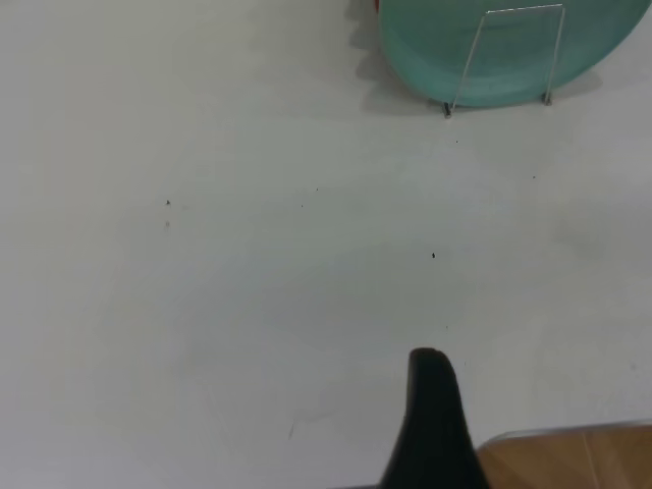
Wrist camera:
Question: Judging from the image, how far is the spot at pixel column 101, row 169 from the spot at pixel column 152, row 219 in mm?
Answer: 68

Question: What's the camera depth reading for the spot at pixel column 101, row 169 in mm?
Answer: 518

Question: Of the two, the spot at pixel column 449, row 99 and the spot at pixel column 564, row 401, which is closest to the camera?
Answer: spot at pixel column 564, row 401

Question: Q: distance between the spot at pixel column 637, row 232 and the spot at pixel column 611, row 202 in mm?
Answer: 30

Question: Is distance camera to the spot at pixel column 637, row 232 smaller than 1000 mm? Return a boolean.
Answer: true

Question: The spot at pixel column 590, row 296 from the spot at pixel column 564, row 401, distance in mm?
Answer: 80

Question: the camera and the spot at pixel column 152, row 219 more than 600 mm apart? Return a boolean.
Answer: false

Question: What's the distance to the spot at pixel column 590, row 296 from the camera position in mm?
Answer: 447

